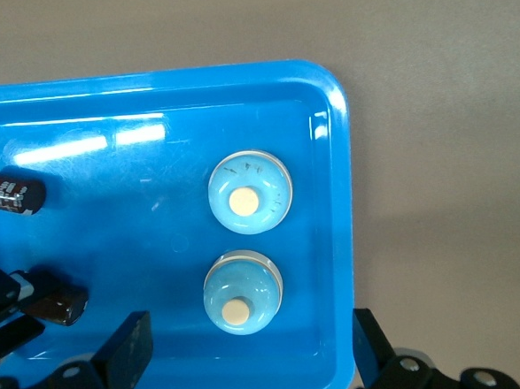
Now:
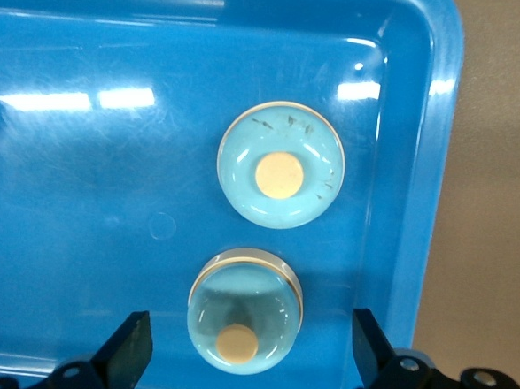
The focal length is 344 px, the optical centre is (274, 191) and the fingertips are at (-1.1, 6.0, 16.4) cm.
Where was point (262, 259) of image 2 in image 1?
[248, 256]
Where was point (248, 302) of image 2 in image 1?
[240, 285]
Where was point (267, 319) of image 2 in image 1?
[254, 294]
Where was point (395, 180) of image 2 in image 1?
[325, 191]
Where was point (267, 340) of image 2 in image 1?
[255, 308]
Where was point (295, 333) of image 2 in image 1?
[276, 302]
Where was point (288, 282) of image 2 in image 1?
[266, 268]
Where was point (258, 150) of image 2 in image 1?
[229, 187]
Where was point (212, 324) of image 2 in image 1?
[219, 303]
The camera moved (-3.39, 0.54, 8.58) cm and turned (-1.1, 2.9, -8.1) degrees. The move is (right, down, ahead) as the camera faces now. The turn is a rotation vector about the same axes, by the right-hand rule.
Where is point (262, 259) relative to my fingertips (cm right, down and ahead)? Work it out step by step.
Match in image 1: (248, 256)
Lens distortion: small
With the camera's turn undone = (248, 256) rotated by (1.1, -2.9, 8.1) degrees = (222, 244)
Disparity in x = 222 − 262 = -40 px
Pixels from centre = 222 − 274 = -52 px
Depth = (focal length × move right − pixels from centre × move ahead) ÷ disparity = (344 × (-3.39) − (-52) × 8.58) ÷ (-40) = (-1166.16 − (-446.16)) ÷ (-40) = -720 ÷ (-40) = 18.0 cm
Right of the camera = (x − centre x) × depth ÷ focal length = (262 − 274) × 18.0 ÷ 344 = -0.6 cm
Down from the camera = (y − centre y) × depth ÷ focal length = (259 − 191) × 18.0 ÷ 344 = 3.6 cm
Offset = (right, down, depth) − fingertips = (-0.6, 3.6, 18.0) − (-1.1, 6.0, 16.4) = (0.5, -2.4, 1.6) cm
Between the fingers? no
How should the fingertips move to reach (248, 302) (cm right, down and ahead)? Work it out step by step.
Match in image 1: (240, 285)
Lens distortion: small
With the camera's turn undone = (240, 285) rotated by (1.1, -2.9, 8.1) degrees = (210, 272)
Disparity in x = 210 − 248 = -38 px
Pixels from centre = 210 − 274 = -64 px
Depth = (focal length × move right − pixels from centre × move ahead) ÷ disparity = (344 × (-3.39) − (-64) × 8.58) ÷ (-38) = (-1166.16 − (-549.12)) ÷ (-38) = -617.04 ÷ (-38) = 16.2 cm
Right of the camera = (x − centre x) × depth ÷ focal length = (248 − 274) × 16.2 ÷ 344 = -1.2 cm
Down from the camera = (y − centre y) × depth ÷ focal length = (302 − 191) × 16.2 ÷ 344 = 5.2 cm
Offset = (right, down, depth) − fingertips = (-1.2, 5.2, 16.2) − (-1.1, 6.0, 16.4) = (-0.1, -0.8, -0.2) cm
Between the fingers? yes
